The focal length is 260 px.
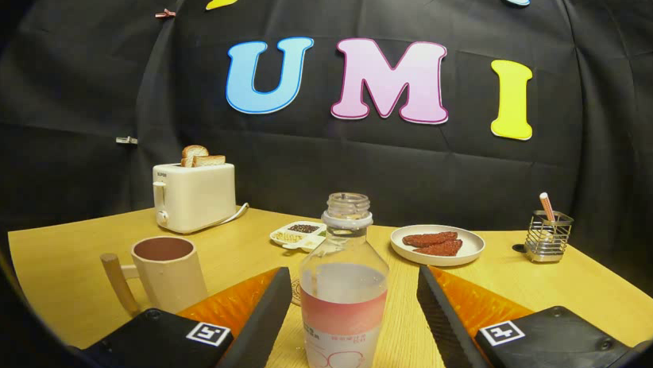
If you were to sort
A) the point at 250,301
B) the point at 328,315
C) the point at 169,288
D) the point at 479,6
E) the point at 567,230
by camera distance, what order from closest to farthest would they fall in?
1. the point at 250,301
2. the point at 328,315
3. the point at 169,288
4. the point at 567,230
5. the point at 479,6

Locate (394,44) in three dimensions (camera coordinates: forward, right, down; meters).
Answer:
(0.662, 0.193, -0.481)

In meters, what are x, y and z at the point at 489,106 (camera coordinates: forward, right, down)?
(0.610, 0.464, -0.250)

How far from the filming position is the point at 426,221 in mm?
693

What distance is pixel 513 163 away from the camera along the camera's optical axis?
60.7 cm

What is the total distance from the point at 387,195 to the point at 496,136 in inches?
14.85

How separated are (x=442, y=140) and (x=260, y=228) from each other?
54.5 cm

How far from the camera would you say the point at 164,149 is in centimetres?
94.2

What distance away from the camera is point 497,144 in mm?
616

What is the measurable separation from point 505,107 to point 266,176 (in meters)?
0.771

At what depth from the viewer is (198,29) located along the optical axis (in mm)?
856

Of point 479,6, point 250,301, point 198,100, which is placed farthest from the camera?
point 198,100

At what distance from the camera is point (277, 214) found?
2.417ft

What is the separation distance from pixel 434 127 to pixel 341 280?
2.105ft

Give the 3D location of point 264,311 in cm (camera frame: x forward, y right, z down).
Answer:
(10.2, -3.0, 6.5)

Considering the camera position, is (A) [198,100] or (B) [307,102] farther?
(A) [198,100]

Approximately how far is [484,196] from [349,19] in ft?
2.527

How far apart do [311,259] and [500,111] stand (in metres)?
0.736

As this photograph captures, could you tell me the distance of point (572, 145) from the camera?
0.538m

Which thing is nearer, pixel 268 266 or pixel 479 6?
pixel 268 266

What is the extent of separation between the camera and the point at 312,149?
0.756 meters

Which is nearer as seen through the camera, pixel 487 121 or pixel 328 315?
pixel 328 315

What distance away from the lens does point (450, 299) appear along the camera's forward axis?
0.101 m
